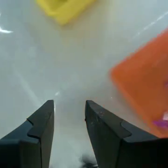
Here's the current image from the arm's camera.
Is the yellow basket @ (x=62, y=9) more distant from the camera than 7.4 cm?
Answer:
Yes.
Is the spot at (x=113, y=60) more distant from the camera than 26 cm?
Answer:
No.
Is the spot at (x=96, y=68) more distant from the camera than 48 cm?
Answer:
No.
